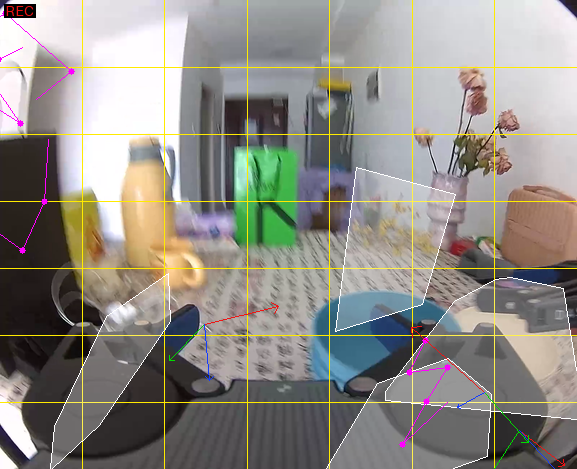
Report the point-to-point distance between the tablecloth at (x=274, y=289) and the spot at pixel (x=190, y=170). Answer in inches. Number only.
118.0

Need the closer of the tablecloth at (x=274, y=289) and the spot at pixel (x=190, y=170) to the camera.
tablecloth at (x=274, y=289)

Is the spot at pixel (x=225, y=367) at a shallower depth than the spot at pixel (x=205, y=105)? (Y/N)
Y

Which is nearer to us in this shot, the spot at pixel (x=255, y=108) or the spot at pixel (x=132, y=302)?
spot at pixel (x=132, y=302)

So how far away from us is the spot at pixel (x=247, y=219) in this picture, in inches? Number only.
29.2

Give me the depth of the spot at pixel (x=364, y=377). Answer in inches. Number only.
2.4

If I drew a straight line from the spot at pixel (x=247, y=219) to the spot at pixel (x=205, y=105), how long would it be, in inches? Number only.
144.2

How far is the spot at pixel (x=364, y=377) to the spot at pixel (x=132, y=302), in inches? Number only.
19.1

